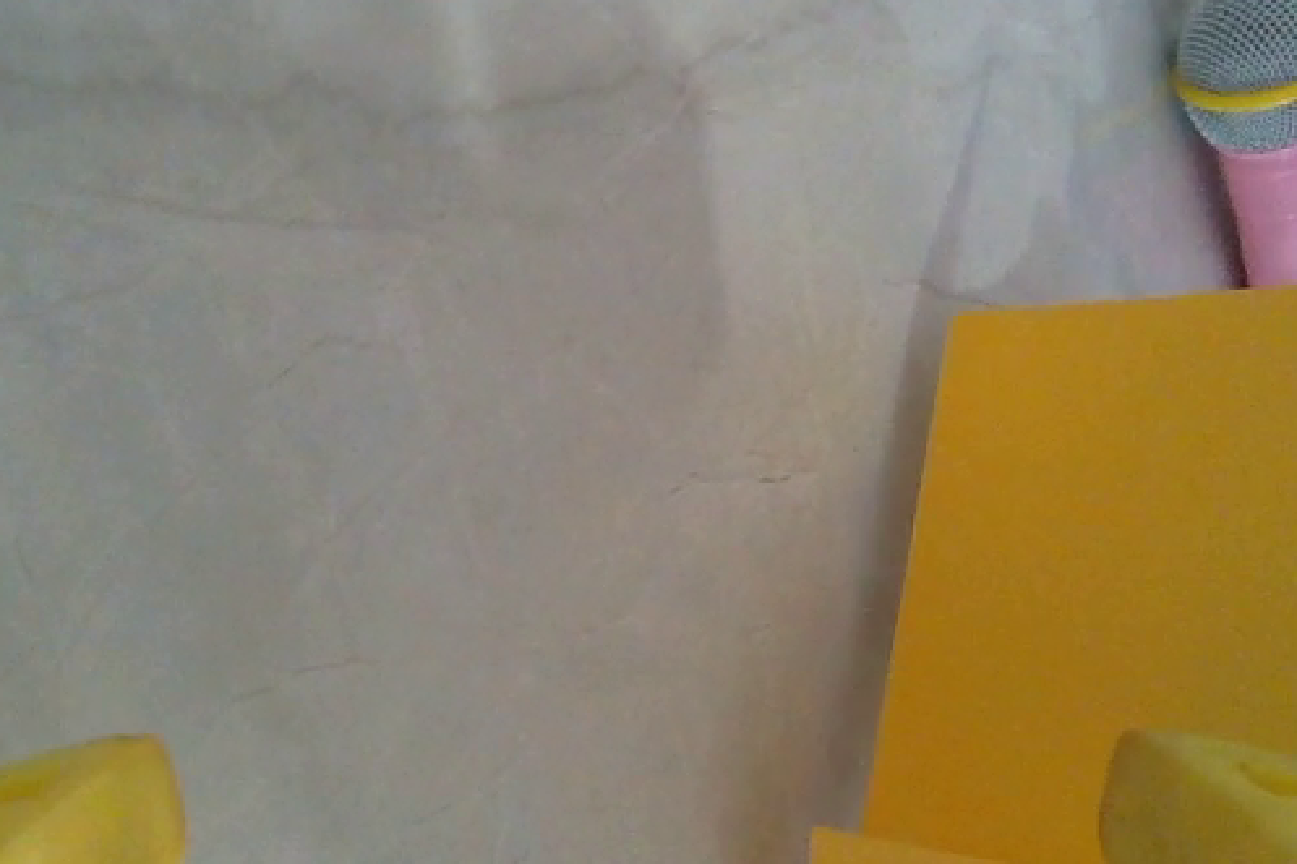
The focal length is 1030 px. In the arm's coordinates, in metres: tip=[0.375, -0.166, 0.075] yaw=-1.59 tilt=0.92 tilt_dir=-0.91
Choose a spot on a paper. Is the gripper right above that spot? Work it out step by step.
Paper: pixel (1193, 557)
Spot straight below the gripper: (336, 700)
Offset right in the picture ≈ 0.118 m
Offset up in the picture ≈ 0.013 m
Picture right, in the arm's axes = (cos(yaw), sin(yaw)) = (cos(-1.59), sin(-1.59)) = (-0.019, -1.000)
Picture up, in the arm's axes = (-sin(yaw), cos(yaw)) = (1.000, -0.019)
Move = offset right * picture right + offset up * picture up = 0.118 * (-0.019, -1.000) + 0.013 * (1.000, -0.019) = (0.011, -0.118) m
Target = tip + move = (0.375, -0.166) + (0.011, -0.118) = (0.386, -0.284) m
Length of the move = sqrt(0.011^2 + (-0.118)^2) = 0.119 m
Lined up (within 0.02 m)? 0.119 >= 0.02, so no
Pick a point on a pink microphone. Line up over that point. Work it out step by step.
Pink microphone: pixel (1280, 113)
Spot straight below the gripper: (336, 700)
Offset right in the picture ≈ 0.283 m
Offset up in the picture ≈ 0.134 m
Picture right, in the arm's axes = (cos(yaw), sin(yaw)) = (cos(-1.59), sin(-1.59)) = (-0.019, -1.000)
Picture up, in the arm's axes = (-sin(yaw), cos(yaw)) = (1.000, -0.019)
Move = offset right * picture right + offset up * picture up = 0.283 * (-0.019, -1.000) + 0.134 * (1.000, -0.019) = (0.129, -0.286) m
Target = tip + move = (0.375, -0.166) + (0.129, -0.286) = (0.504, -0.452) m
Length of the move = sqrt(0.129^2 + (-0.286)^2) = 0.314 m
Already lined up (within 0.02 m)? 0.314 >= 0.02, so no
